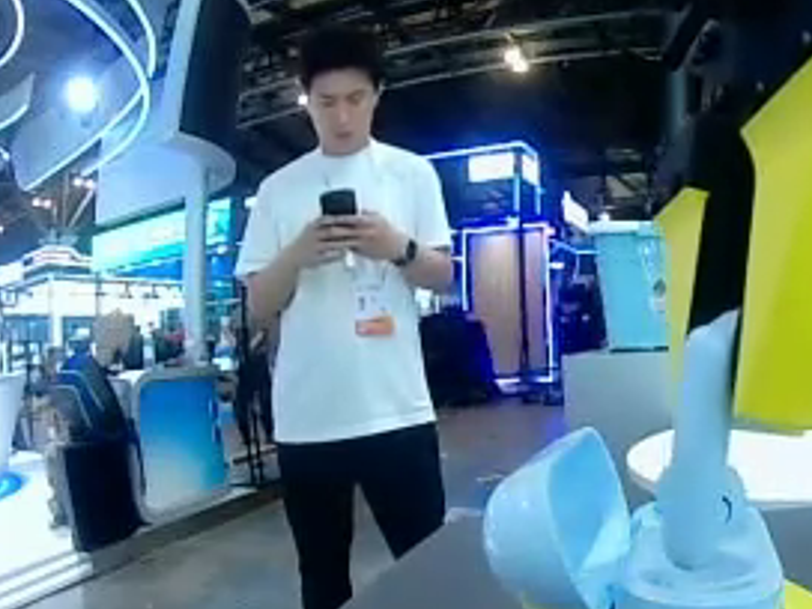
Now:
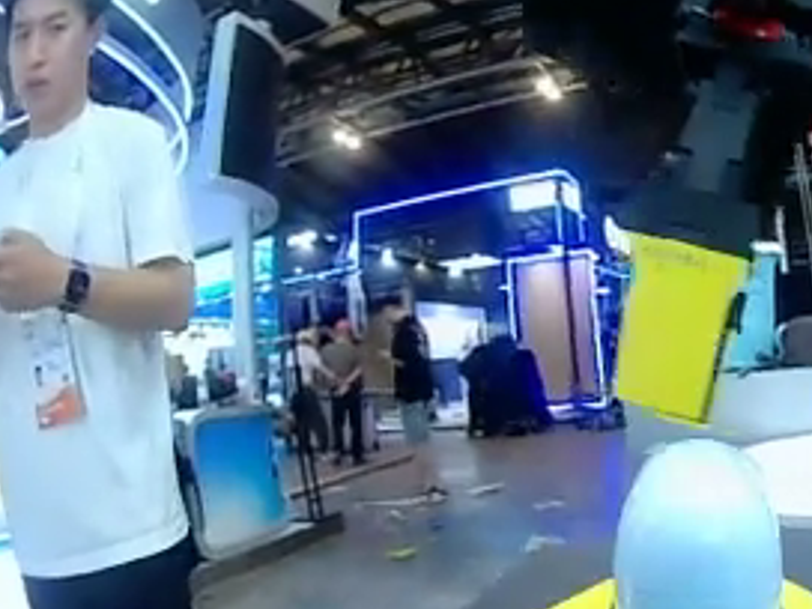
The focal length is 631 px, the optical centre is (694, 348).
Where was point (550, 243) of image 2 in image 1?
[507, 215]
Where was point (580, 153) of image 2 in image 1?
[541, 126]
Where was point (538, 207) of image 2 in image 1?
[497, 179]
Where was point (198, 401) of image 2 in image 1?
[144, 361]
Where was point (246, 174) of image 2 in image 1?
[204, 133]
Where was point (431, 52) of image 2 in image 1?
[400, 18]
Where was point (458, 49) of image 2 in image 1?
[428, 16]
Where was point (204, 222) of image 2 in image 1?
[160, 180]
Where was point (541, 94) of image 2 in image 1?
[508, 65]
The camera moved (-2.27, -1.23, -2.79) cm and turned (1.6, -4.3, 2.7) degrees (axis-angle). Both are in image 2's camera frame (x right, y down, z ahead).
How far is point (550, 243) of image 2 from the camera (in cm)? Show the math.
Same point in image 1: (507, 215)
Lens distortion: too large to triangulate
Depth ≈ 582.8 cm
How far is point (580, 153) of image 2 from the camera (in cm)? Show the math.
Same point in image 1: (541, 126)
Lens distortion: too large to triangulate
Depth ≈ 610.2 cm
